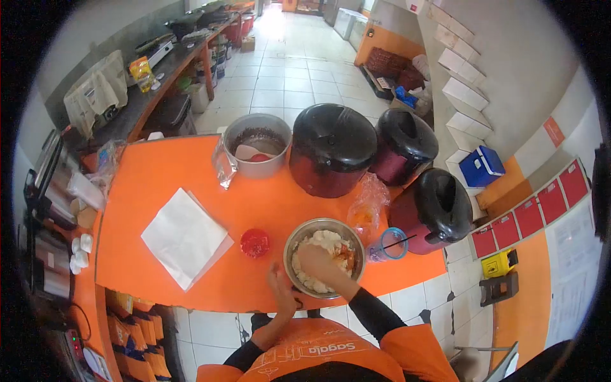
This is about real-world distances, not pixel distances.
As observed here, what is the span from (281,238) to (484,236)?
251.6cm

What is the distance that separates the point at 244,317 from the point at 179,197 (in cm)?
98.7

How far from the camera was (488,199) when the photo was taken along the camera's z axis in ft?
5.21

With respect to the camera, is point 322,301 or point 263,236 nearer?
point 263,236

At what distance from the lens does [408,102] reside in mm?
2594

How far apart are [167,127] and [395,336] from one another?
6.019ft

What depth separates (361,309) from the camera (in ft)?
1.16

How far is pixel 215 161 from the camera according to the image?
645mm

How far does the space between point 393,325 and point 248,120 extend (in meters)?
0.79

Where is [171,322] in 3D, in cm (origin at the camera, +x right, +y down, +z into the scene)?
(-92.1, 86.8, 83.0)

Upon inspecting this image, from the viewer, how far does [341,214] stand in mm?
689

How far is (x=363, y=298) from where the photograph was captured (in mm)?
357

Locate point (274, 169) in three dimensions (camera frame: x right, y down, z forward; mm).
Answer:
(-128, -82, 707)

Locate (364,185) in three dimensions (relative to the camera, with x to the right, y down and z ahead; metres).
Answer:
(0.204, -0.026, 0.710)

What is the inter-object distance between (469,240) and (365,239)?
2079 mm

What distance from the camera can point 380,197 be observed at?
2.269 feet

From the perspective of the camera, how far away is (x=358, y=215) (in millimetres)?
672

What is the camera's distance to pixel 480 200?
1738 mm

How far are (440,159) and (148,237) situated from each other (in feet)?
8.05
